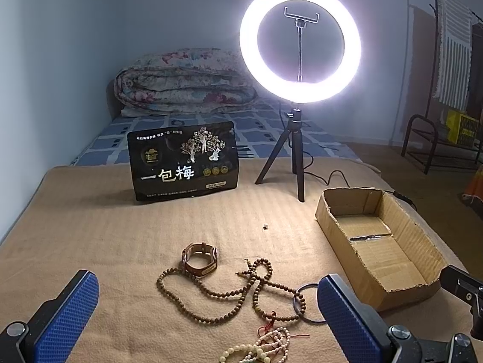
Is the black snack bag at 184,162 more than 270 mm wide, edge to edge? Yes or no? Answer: no
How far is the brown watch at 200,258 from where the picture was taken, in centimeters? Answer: ~42.7 cm
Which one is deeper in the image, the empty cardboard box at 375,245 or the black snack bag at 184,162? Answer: the black snack bag
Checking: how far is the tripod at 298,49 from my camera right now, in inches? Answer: ~18.0 in
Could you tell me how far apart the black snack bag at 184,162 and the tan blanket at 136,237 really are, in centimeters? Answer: ~19.3 cm
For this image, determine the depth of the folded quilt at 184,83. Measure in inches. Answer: ~46.9 in
